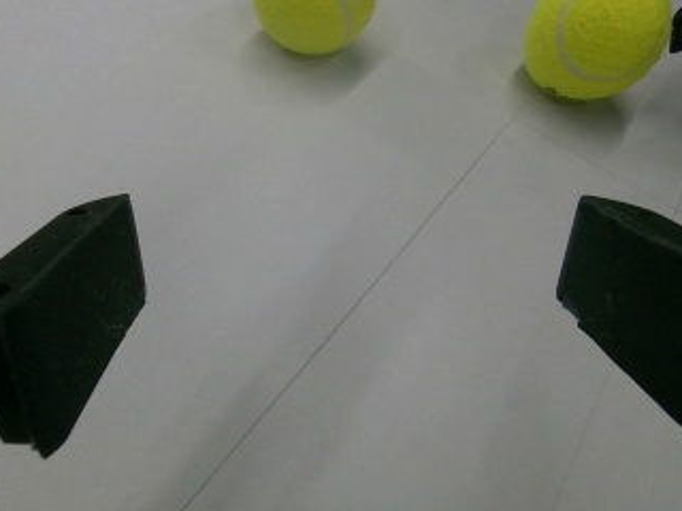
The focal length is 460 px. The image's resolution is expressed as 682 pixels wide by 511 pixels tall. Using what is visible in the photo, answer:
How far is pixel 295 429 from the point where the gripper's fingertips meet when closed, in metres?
0.078

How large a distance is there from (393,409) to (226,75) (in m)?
0.186

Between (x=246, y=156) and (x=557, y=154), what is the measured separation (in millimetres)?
160

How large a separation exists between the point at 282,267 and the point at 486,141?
131 mm

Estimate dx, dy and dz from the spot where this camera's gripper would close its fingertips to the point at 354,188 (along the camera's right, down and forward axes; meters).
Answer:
(0.006, -0.026, 0.104)

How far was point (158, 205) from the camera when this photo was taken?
0.631 ft

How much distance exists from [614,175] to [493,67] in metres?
0.094

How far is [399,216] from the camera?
0.679 ft

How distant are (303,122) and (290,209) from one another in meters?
0.055

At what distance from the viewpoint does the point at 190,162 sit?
207 mm

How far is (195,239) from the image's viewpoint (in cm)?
18.6

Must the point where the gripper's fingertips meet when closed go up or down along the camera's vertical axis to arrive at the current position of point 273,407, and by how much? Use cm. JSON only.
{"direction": "down", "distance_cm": 5.6}

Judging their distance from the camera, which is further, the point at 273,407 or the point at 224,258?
the point at 224,258

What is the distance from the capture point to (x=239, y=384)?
15.8 centimetres

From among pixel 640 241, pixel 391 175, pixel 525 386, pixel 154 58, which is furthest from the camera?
pixel 154 58

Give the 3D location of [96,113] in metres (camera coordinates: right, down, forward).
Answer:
(-0.117, -0.068, 0.215)

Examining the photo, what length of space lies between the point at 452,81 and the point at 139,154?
174 mm

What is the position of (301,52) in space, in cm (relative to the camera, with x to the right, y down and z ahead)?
(-2.1, -10.8, 24.3)

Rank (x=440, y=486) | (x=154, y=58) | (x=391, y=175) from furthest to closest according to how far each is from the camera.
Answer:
(x=154, y=58)
(x=391, y=175)
(x=440, y=486)

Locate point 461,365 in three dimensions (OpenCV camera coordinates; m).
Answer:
(0.045, 0.041, 0.174)

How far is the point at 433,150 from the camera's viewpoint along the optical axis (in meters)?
0.233

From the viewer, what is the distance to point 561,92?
0.827 ft

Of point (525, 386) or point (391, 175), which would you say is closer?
point (525, 386)

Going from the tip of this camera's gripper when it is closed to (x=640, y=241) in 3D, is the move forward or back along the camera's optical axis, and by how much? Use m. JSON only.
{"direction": "back", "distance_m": 0.030}

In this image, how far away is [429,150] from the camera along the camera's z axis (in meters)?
0.232

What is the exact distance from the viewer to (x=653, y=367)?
7.6 cm

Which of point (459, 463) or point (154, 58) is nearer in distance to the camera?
point (459, 463)
